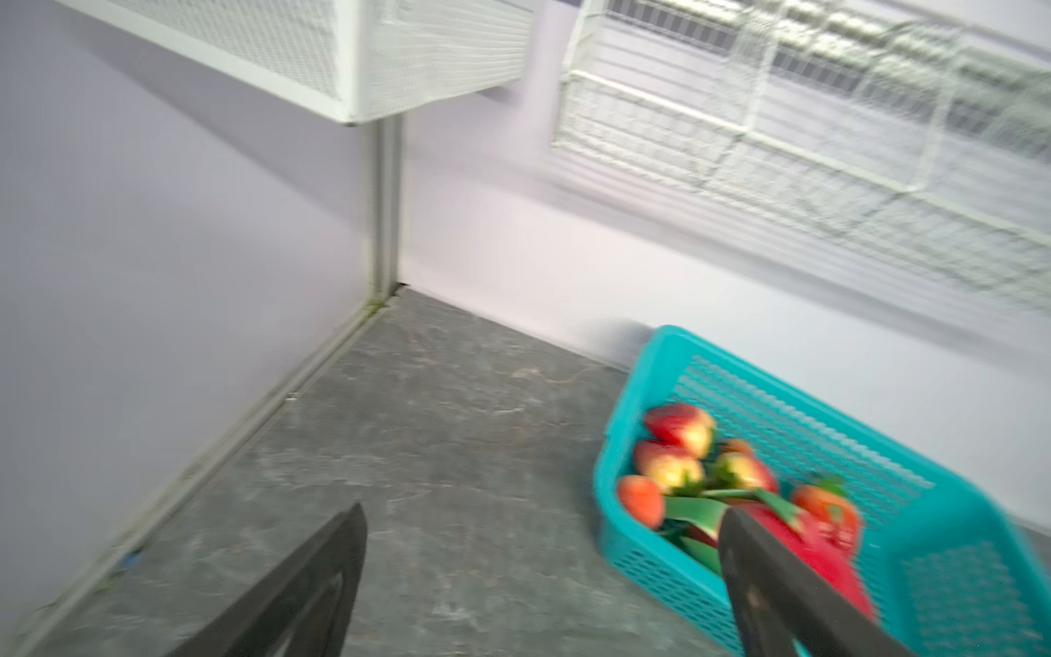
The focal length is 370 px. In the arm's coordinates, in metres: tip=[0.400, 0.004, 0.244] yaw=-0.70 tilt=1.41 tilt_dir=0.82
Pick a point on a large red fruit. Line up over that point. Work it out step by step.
Large red fruit: at (680, 425)
Going straight down, the gripper lands: below the picture
Gap right in the picture ≈ 0.219 m
Gap up in the picture ≈ 0.215 m
Picture right, in the arm's axes = (cos(yaw), sin(yaw)) = (cos(-0.70), sin(-0.70)) = (0.765, -0.644)
Picture up, in the arm's axes = (-sin(yaw), cos(yaw)) = (0.644, 0.765)
Move = gap right × picture right + gap up × picture up = 0.219 × (0.765, -0.644) + 0.215 × (0.644, 0.765) = (0.306, 0.023) m
Goal = tip + move = (0.400, 0.004) + (0.306, 0.023) = (0.706, 0.027) m
Distance to move = √(0.306² + 0.023²) = 0.307 m
Lined up before moving (within 0.02 m)? 0.307 ≥ 0.02, so no
